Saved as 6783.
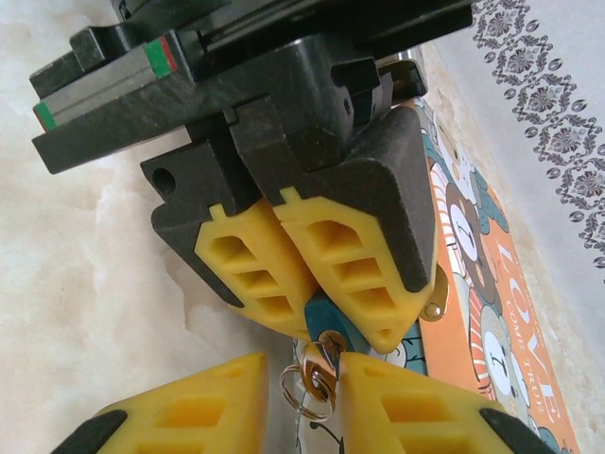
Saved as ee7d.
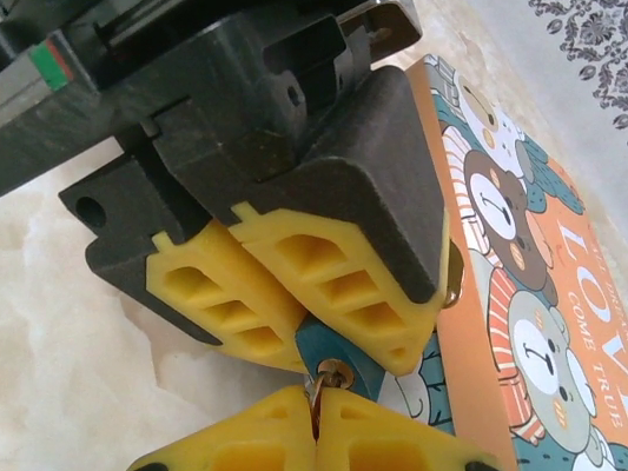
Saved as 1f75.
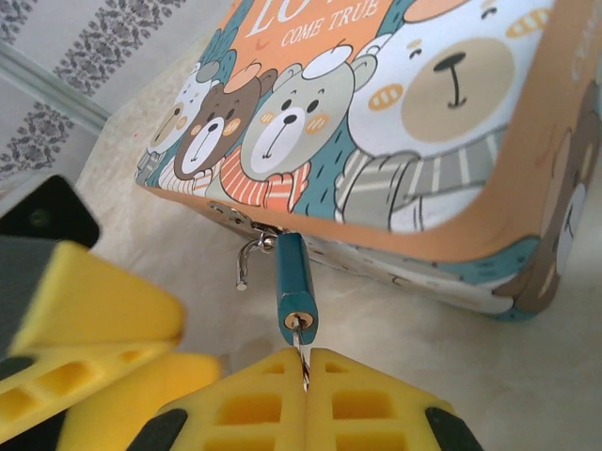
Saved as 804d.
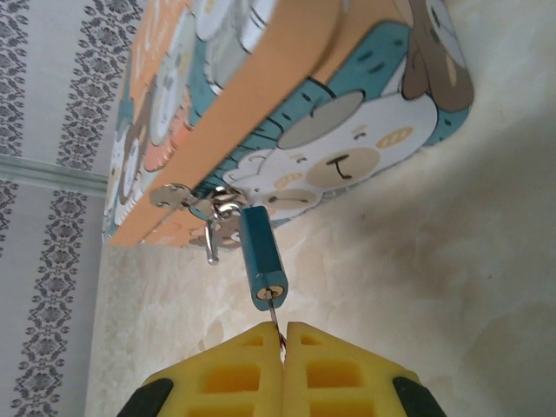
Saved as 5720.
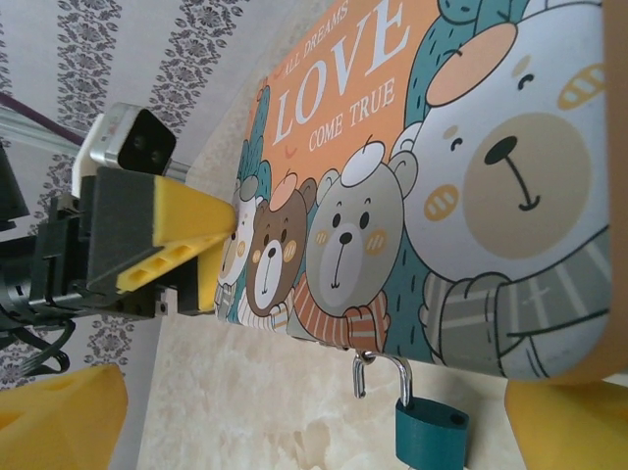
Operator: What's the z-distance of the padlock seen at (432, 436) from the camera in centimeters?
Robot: Close to 13.0 centimetres.
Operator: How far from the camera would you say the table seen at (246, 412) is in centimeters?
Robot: Approximately 30.5 centimetres.
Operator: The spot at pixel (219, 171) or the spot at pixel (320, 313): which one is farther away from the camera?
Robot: The spot at pixel (219, 171) is further away.
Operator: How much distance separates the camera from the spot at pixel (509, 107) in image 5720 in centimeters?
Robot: About 7.1 centimetres.
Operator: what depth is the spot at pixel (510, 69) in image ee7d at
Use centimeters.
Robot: 47.0 centimetres or so.
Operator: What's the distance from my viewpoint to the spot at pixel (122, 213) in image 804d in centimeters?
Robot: Looks like 14.9 centimetres.
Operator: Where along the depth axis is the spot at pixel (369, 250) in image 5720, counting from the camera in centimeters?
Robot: It's 9.8 centimetres away.
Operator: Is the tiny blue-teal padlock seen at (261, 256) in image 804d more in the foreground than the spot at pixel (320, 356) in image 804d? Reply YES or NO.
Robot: NO
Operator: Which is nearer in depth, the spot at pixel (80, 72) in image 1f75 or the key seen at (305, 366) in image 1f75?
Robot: The key seen at (305, 366) in image 1f75.
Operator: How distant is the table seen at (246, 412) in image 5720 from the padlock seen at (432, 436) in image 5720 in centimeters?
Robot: Close to 21.2 centimetres.
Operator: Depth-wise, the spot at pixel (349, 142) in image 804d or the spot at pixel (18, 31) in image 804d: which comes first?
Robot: The spot at pixel (349, 142) in image 804d is closest.
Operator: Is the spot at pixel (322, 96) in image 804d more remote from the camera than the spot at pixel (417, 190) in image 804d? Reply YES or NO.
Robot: NO
